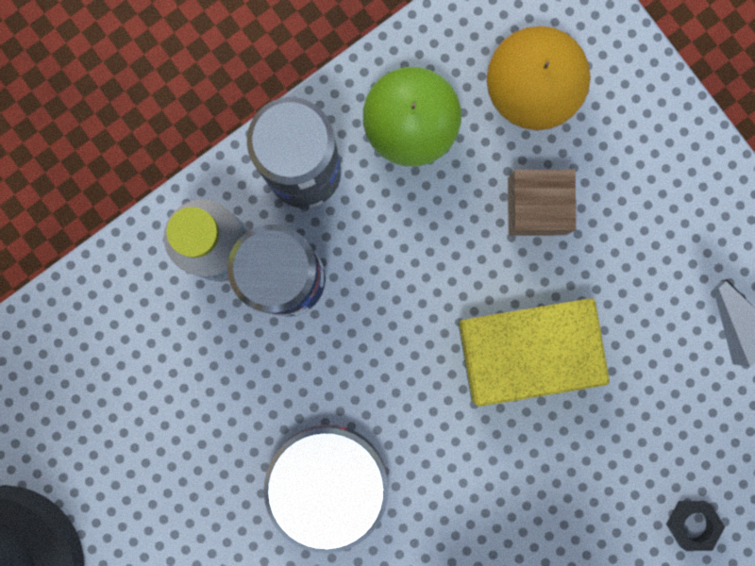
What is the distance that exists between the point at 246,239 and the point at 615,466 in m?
0.319

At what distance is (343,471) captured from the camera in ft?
2.481

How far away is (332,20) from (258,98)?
0.153m

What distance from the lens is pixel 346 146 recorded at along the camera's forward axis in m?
0.802

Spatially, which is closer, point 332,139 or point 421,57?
point 332,139

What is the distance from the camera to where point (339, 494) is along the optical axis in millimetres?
756

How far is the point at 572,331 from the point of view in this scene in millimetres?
757

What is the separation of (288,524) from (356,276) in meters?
0.179

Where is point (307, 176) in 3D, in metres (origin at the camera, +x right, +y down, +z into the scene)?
(-0.042, -0.064, 0.668)

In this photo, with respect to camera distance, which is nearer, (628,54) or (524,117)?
(524,117)

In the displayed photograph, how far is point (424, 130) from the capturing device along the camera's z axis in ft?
2.434

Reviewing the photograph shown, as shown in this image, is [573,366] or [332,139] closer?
[332,139]

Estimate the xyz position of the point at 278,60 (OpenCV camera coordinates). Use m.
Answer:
(-0.139, -0.313, 1.571)

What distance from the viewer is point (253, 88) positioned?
5.147 ft

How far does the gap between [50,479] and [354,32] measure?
94.6 cm

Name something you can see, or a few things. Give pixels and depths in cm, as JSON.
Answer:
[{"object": "nut", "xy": [709, 532], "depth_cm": 77.9}, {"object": "can", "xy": [295, 151], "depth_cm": 66.7}]

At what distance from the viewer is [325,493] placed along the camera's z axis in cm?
75.6

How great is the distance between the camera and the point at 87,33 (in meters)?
1.572
